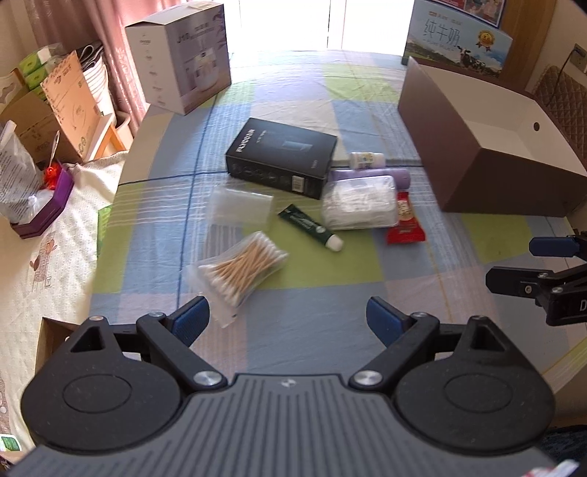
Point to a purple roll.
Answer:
(400, 176)

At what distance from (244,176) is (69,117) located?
954 millimetres

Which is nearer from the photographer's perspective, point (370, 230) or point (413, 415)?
point (413, 415)

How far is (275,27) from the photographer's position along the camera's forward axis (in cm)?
131.0

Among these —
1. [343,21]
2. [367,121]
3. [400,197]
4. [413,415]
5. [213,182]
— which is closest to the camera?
[413,415]

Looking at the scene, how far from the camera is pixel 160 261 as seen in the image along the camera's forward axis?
0.945 ft

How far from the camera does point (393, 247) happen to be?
0.30m

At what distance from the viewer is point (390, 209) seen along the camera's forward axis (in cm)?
26.8

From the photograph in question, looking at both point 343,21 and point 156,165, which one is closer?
point 156,165

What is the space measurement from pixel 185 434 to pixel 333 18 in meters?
1.85

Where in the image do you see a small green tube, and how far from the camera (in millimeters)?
[312, 228], 300 millimeters

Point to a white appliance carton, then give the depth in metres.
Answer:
(183, 59), 0.352 metres

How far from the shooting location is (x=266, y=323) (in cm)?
25.4

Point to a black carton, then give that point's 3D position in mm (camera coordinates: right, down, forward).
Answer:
(281, 157), at (-9, -90, 315)

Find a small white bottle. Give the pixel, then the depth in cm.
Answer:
(367, 160), 35.0 cm

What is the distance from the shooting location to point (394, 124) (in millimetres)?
426

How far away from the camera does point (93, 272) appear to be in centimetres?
56.2

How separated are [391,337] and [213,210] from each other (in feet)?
0.79

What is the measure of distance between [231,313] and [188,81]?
1.241 ft

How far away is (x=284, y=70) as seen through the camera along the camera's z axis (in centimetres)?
52.1

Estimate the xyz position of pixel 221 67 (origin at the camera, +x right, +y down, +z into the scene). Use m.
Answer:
(-0.126, -0.312, 0.434)

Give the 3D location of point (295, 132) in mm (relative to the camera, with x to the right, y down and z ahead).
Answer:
(8, -132, 337)

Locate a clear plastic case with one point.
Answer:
(241, 207)
